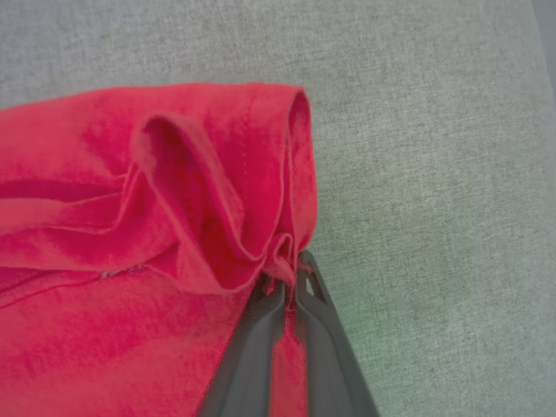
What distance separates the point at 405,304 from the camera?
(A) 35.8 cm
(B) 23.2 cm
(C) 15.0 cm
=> (C)
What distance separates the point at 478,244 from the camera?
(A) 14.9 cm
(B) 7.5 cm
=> (A)
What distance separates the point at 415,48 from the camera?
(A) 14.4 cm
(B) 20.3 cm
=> (A)
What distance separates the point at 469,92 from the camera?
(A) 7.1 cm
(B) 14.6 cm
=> (B)
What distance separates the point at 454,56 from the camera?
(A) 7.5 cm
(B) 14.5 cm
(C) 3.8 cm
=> (B)
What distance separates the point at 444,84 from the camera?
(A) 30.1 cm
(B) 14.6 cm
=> (B)
